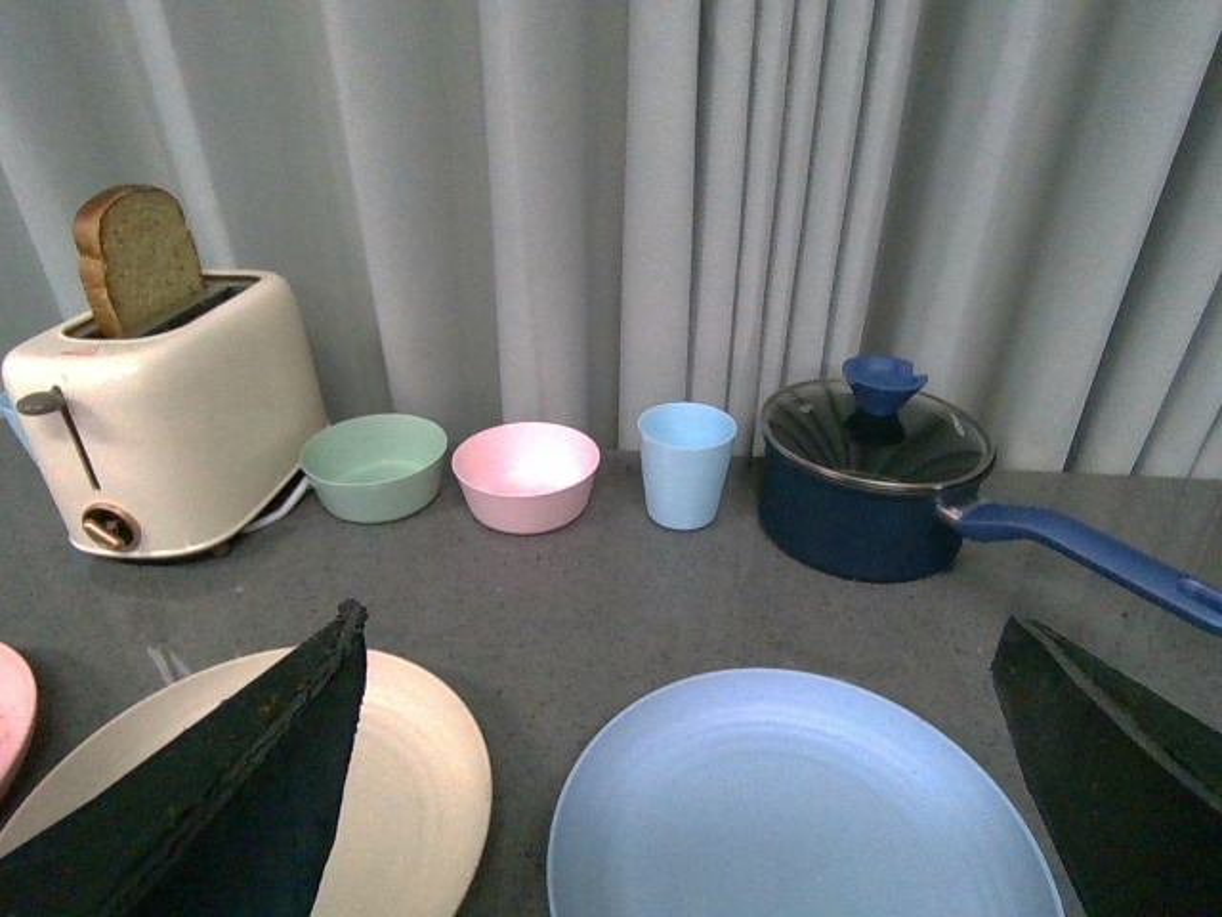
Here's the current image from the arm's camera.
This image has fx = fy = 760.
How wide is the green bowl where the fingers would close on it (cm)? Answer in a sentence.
A grasp on the green bowl requires a jaw opening of about 11 cm.
